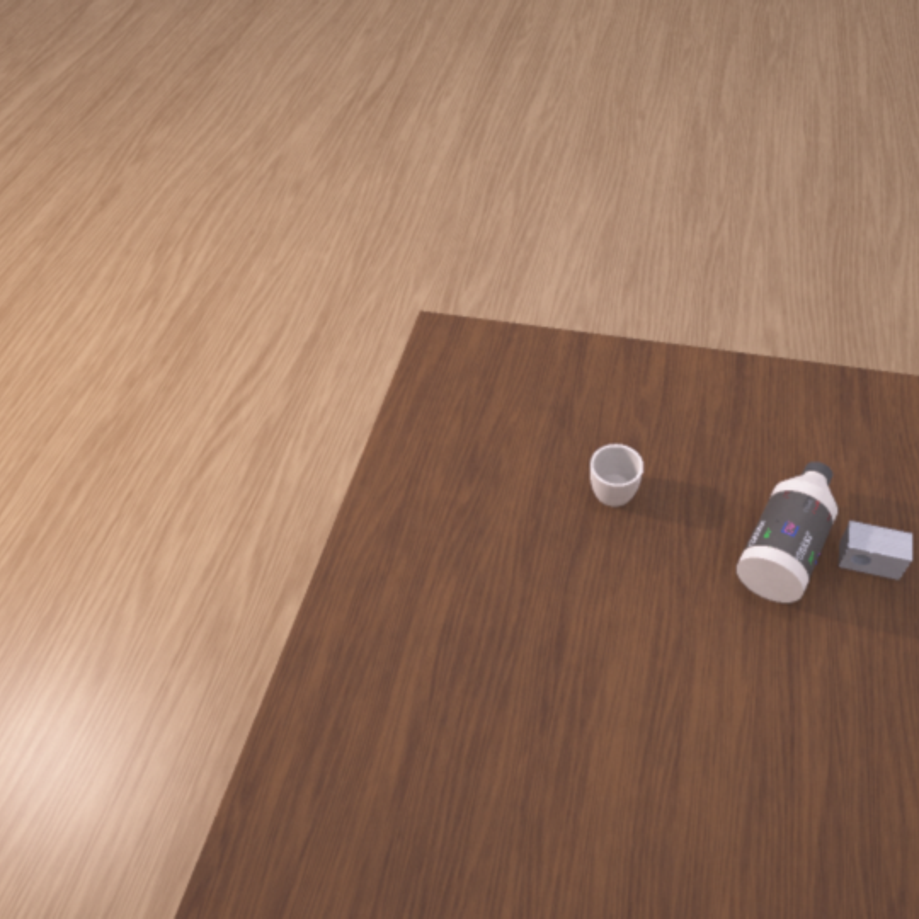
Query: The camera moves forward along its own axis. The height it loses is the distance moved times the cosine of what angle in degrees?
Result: 38
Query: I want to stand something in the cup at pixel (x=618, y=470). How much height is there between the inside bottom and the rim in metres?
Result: 0.044
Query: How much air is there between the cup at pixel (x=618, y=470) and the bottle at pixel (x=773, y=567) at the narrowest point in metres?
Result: 0.130
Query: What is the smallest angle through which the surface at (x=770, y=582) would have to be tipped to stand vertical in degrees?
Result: 0
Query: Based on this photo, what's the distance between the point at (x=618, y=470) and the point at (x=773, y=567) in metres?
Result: 0.213
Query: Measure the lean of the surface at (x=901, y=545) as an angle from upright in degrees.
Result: 90
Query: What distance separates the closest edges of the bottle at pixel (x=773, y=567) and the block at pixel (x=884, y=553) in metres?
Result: 0.014
